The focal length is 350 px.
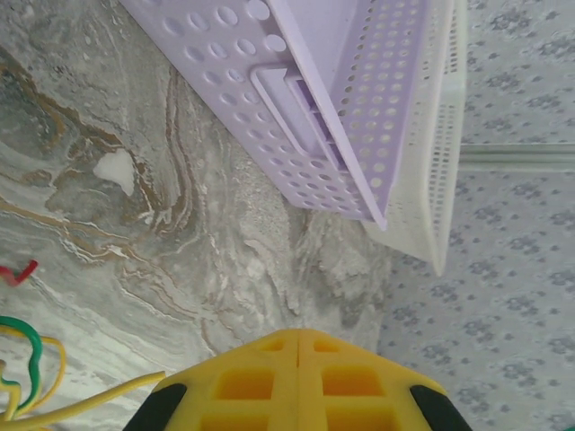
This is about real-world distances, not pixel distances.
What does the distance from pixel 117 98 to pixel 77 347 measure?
0.361 ft

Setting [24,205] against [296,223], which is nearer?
[24,205]

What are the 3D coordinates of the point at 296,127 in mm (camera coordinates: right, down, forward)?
(2, -47, 187)

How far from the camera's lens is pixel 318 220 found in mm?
360

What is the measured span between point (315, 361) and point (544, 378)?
686mm

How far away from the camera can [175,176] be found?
7.47 inches

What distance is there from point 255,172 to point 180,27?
0.388ft

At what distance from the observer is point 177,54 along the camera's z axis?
0.167m

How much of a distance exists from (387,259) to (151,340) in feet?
1.709

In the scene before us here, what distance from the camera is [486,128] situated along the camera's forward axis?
2.276ft

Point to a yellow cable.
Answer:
(81, 405)

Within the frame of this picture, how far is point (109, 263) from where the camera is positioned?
159 millimetres

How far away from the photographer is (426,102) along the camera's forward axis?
30.1 cm

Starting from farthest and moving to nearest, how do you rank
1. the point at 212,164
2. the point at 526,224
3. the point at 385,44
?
1. the point at 526,224
2. the point at 385,44
3. the point at 212,164

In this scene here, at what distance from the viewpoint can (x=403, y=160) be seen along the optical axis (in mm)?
293

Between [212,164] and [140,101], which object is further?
[212,164]

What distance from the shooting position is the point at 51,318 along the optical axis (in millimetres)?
139

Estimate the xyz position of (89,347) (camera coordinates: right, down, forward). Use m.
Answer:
(-0.089, 0.058, 0.154)
